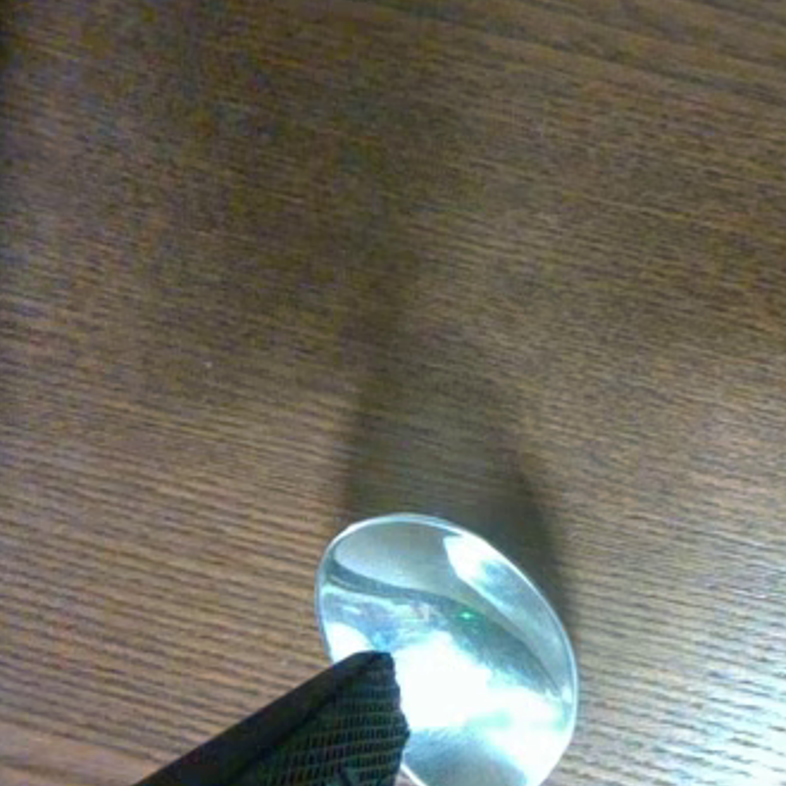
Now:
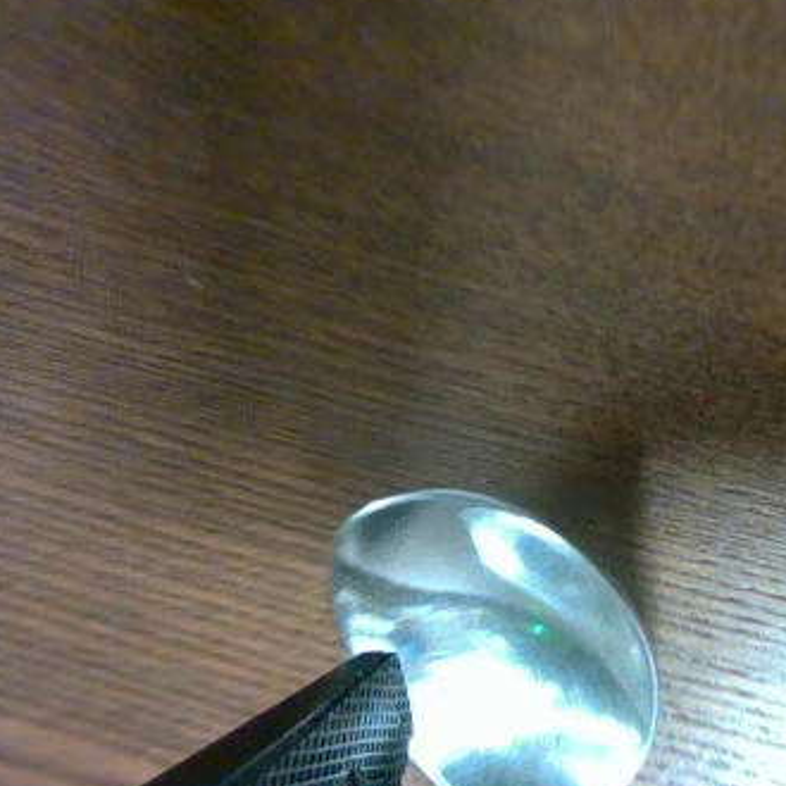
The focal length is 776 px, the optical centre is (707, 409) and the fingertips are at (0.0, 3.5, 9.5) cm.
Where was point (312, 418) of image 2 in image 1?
[301, 469]
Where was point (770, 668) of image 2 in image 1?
[671, 659]
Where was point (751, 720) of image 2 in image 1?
[658, 704]
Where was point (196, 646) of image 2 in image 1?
[200, 662]
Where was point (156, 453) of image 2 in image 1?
[171, 501]
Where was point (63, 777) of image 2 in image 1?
[78, 781]
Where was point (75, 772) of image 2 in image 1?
[89, 777]
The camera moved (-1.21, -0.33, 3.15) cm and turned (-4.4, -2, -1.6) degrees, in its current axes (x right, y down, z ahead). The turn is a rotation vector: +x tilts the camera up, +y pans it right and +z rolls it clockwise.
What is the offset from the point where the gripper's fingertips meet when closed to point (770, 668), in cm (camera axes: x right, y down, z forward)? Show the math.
In image 1: (671, 659)
Lens distortion: small
With the camera's turn undone = (671, 659) rotated by (4.4, 2, 1.6) degrees = (693, 594)
Disparity in x = 693 − 770 = -77 px
Pixels from centre = 693 − 707 = -14 px
Depth = (focal length × move right − pixels from centre × move ahead) ÷ disparity = (776 × (-1.21) − (-14) × 3.15) ÷ (-77) = (-938.96 − (-44.1)) ÷ (-77) = -894.86 ÷ (-77) = 11.6 cm
Right of the camera = (x − centre x) × depth ÷ focal length = (770 − 707) × 11.6 ÷ 776 = 0.9 cm
Down from the camera = (y − centre y) × depth ÷ focal length = (668 − 409) × 11.6 ÷ 776 = 3.9 cm
From the fingertips = (right, down, depth) − fingertips = (0.9, 3.9, 11.6) − (0.0, 3.5, 9.5) = (0.9, 0.4, 2.1) cm
Between the fingers? no
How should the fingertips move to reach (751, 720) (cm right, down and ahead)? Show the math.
In image 1: (658, 704)
Lens distortion: small
With the camera's turn undone = (658, 704) rotated by (4.4, 2, 1.6) degrees = (679, 636)
Disparity in y = 636 − 720 = -84 px
Pixels from centre = 636 − 409 = 227 px
Depth = (focal length × move down − pixels from centre × move ahead) ÷ disparity = (776 × (-0.33) − 227 × 3.15) ÷ (-84) = (-256.08 − 715.05) ÷ (-84) = -971.13 ÷ (-84) = 11.6 cm
Right of the camera = (x − centre x) × depth ÷ focal length = (751 − 707) × 11.6 ÷ 776 = 0.7 cm
Down from the camera = (y − centre y) × depth ÷ focal length = (720 − 409) × 11.6 ÷ 776 = 4.6 cm
From the fingertips = (right, down, depth) − fingertips = (0.7, 4.6, 11.6) − (0.0, 3.5, 9.5) = (0.7, 1.1, 2.1) cm
Between the fingers? no
